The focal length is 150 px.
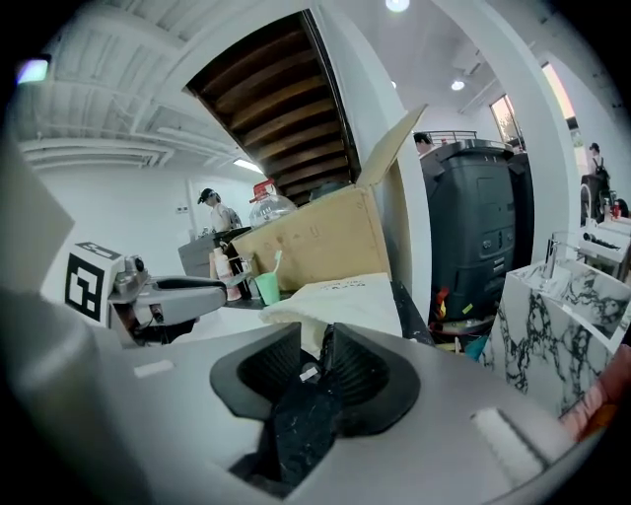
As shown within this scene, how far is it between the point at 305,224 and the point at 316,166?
2013 millimetres

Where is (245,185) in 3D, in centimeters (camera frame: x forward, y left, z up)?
(322.7, 177.0, 156.9)

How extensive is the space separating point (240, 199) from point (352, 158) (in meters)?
2.56

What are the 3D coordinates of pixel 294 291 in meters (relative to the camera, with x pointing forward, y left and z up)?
(0.520, 0.085, -0.147)

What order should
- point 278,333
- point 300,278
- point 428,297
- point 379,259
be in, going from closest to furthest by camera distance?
point 278,333
point 379,259
point 300,278
point 428,297

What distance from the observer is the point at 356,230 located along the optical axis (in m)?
0.39

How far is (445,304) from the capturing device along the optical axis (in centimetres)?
63.8

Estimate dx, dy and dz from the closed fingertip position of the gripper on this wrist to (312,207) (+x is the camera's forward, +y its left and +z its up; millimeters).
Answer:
(285, 9, 169)

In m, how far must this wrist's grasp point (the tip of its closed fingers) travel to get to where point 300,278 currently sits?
0.40

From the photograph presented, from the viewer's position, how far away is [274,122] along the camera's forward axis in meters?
1.38

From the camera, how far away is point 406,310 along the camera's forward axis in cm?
28.1

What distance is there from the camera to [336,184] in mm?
1376

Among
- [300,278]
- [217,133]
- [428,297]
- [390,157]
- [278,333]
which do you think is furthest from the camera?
[217,133]

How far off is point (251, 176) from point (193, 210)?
6.077 ft

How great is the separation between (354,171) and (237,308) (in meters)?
2.23

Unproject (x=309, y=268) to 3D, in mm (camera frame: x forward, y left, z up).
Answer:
(478, 29, -59)

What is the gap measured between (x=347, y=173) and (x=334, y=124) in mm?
816

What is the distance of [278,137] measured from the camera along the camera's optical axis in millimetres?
1593

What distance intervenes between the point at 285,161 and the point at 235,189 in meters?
1.73

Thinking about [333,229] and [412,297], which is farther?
[412,297]

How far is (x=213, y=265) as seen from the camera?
1.729 feet

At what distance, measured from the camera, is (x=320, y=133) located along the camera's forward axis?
4.998 feet

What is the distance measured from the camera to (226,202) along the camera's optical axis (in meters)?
2.73

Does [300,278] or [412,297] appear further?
[412,297]

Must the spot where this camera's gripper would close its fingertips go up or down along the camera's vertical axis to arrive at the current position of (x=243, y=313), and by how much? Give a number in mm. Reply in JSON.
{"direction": "down", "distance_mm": 159}

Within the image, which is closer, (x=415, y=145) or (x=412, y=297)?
(x=415, y=145)

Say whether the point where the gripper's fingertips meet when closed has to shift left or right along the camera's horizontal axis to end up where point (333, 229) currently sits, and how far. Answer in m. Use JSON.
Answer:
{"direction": "right", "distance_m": 0.050}
